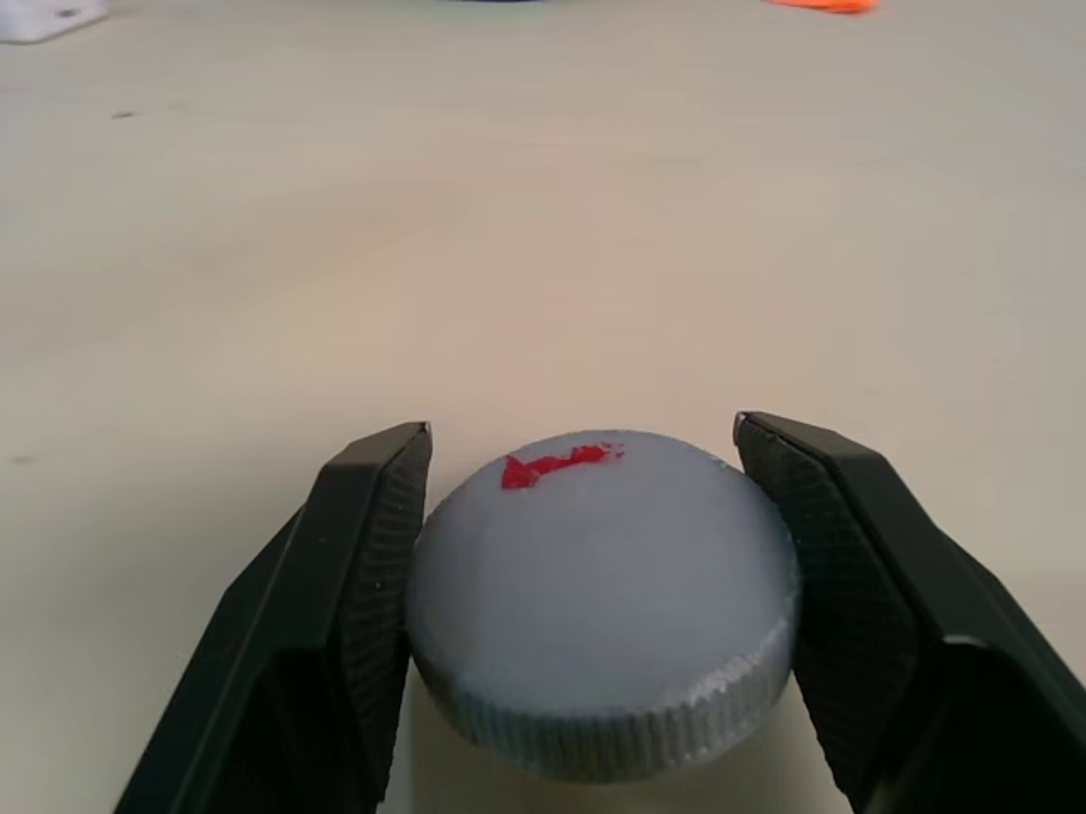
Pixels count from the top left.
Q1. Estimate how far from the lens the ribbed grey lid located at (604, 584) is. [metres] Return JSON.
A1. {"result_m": 0.071}

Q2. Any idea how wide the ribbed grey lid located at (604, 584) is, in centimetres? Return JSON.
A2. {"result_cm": 4.3}

